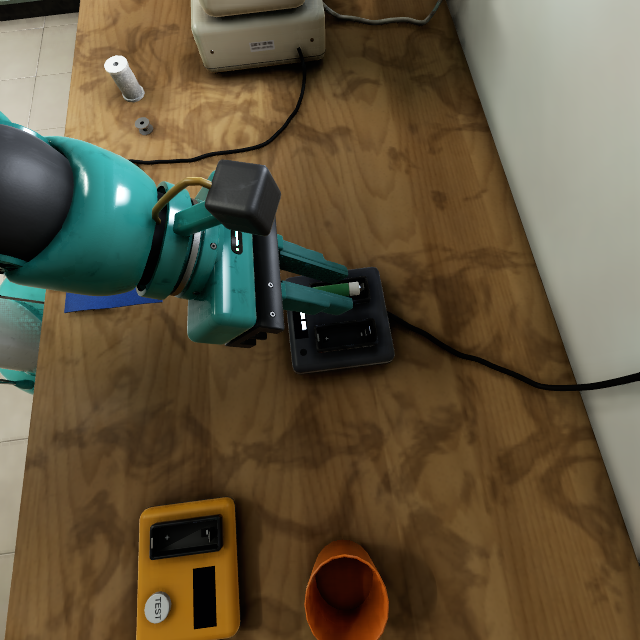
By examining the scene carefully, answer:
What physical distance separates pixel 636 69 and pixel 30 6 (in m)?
2.588

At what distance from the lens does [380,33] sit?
51.3 centimetres

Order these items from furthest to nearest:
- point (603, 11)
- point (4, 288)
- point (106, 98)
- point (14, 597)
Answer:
point (4, 288)
point (106, 98)
point (14, 597)
point (603, 11)

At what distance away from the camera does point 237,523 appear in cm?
32.8

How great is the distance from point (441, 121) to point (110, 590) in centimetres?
66.7

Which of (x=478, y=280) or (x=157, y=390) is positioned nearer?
(x=157, y=390)

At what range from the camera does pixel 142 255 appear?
0.554 ft

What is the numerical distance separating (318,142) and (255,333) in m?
0.355

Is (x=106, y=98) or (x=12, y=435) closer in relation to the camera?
(x=106, y=98)

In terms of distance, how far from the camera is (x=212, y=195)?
0.453ft

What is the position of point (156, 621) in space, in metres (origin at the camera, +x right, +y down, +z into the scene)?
(-0.140, 0.258, 0.283)

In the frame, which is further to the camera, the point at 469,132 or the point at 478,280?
the point at 469,132

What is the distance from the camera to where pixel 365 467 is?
34.0cm

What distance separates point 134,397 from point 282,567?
233 mm

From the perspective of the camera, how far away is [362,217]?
42.2 cm

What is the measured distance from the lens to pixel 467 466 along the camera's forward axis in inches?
13.28

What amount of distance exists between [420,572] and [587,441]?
21.5 centimetres

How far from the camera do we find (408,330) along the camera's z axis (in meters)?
0.379

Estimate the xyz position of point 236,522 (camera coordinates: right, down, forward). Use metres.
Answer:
(-0.083, 0.201, 0.329)

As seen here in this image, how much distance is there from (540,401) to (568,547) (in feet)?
0.444

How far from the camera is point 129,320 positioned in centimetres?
39.2

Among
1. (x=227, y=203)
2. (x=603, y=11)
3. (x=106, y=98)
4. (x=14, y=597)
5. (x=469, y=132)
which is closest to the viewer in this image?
(x=227, y=203)

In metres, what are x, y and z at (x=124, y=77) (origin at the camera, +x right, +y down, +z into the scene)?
(-0.270, -0.334, 0.456)
